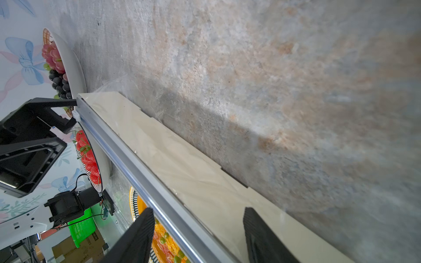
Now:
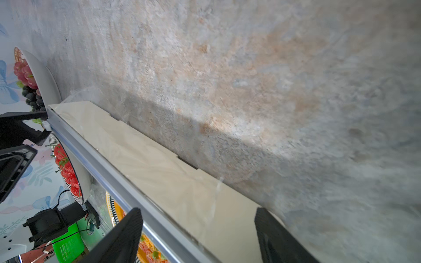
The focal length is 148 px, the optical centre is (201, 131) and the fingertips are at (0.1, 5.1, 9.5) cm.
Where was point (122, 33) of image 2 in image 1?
[169, 21]
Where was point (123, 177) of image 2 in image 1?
[168, 189]
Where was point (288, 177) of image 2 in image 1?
[389, 225]
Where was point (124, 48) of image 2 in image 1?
[169, 39]
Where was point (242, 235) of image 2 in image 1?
out of view
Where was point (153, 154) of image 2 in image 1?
[201, 167]
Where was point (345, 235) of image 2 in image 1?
out of view
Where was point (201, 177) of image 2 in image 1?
[257, 200]
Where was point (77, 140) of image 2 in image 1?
[111, 137]
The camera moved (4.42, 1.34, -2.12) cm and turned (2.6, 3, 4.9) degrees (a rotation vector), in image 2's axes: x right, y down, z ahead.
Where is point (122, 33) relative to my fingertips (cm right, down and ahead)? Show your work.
Same point in image 1: (169, 21)
Lens distortion: small
With the camera's turn undone = (169, 21) rotated by (-2.6, -3, -4.9) degrees = (153, 33)
Parallax in x = 153 - 122 = 31 px
Pixels from centre = 153 - 201 = -48 px
Depth = (focal length × move right - pixels from centre × move ahead) / parallax = (148 × 4.42 - (-48) × (-2.12)) / 31 = (654.16 - 101.76) / 31 = 552.4 / 31 = 17.8 cm
Right of the camera ≈ -9.5 cm
Down from the camera ≈ -11.0 cm
From the fingertips = (right, down, depth) - fingertips = (-9.5, -11.0, 17.8) - (0.1, 5.1, 9.5) = (-9.6, -16.1, 8.3) cm
Between the fingers? no
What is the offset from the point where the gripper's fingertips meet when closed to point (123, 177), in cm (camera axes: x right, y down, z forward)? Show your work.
Same point in image 1: (168, 189)
Lens distortion: small
With the camera's turn undone = (168, 189) rotated by (-2.6, -3, -4.9) degrees = (165, 201)
Parallax in x = 165 - 123 = 42 px
Pixels from centre = 165 - 201 = -36 px
Depth = (focal length × move right - pixels from centre × move ahead) / parallax = (148 × 4.42 - (-36) × (-2.12)) / 42 = (654.16 - 76.32) / 42 = 577.84 / 42 = 13.8 cm
Right of the camera ≈ -7.2 cm
Down from the camera ≈ 4.0 cm
From the fingertips = (right, down, depth) - fingertips = (-7.2, 4.0, 13.8) - (0.1, 5.1, 9.5) = (-7.3, -1.1, 4.3) cm
Between the fingers? no
